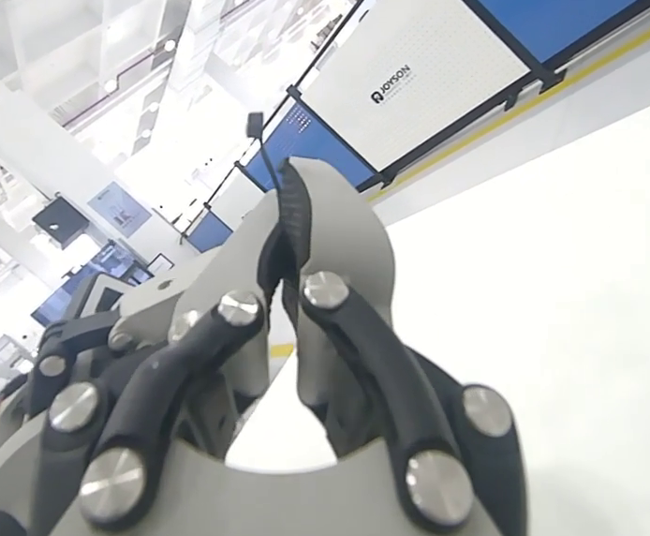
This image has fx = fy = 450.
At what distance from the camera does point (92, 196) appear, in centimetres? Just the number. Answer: 494.5
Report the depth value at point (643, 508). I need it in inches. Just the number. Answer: 8.3
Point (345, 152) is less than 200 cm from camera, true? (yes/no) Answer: no
